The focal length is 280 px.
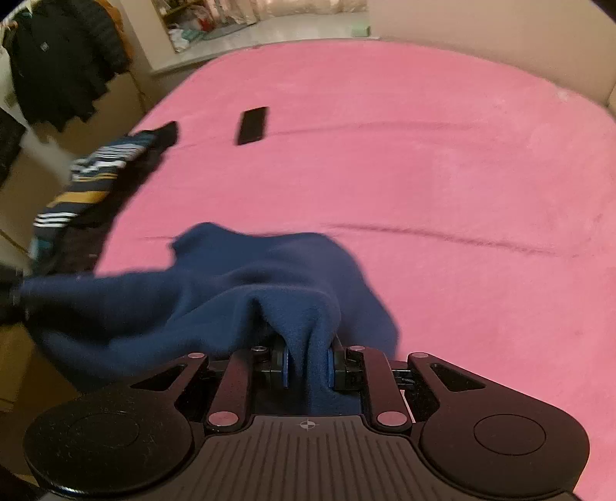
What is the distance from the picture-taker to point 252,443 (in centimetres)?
5.0

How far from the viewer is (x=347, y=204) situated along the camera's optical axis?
424mm

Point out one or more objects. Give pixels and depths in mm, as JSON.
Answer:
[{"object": "striped garment", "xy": [96, 173], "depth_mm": 493}, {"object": "pink bed", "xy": [442, 162], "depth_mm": 440}]

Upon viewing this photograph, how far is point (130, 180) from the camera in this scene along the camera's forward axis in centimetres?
55.5

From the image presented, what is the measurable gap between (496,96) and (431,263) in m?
0.61

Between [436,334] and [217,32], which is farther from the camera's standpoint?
[217,32]

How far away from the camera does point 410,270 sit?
35.5cm

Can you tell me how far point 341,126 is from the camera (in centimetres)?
52.9

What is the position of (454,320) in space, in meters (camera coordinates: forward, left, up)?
(0.311, -0.182, -0.063)

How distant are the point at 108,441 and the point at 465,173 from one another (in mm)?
534

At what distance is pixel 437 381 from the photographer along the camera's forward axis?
7.2cm

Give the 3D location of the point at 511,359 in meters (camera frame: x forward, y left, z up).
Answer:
(0.273, -0.253, -0.111)

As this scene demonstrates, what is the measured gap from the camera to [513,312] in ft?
0.98

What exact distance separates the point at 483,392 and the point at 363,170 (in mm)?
443

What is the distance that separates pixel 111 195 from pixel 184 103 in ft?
1.45

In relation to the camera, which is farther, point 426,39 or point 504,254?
point 426,39

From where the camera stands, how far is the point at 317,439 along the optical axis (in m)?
0.05

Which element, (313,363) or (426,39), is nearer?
(313,363)
